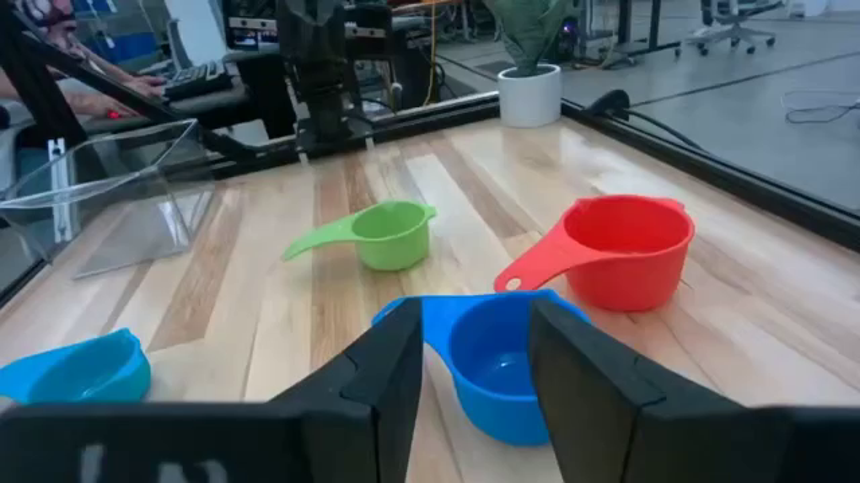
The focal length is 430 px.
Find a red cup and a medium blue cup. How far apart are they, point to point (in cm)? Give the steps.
Red cup: at (616, 242), depth ~ 32.1 cm
Medium blue cup: at (476, 324), depth ~ 25.1 cm
Difference in the image plane ~ 12.0 cm
Depth difference = 32.1 - 25.1 = 7.0 cm
Straight-line distance = sqrt(difference in the image plane**2 + depth difference**2) = sqrt(12.0**2 + 7.0**2) = 13.9 cm
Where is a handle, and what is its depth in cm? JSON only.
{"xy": [336, 232], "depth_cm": 37.0}
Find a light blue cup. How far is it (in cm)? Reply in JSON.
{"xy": [94, 370], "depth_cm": 29.5}
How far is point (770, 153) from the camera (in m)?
2.19
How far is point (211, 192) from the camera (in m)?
0.61
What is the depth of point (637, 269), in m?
0.26
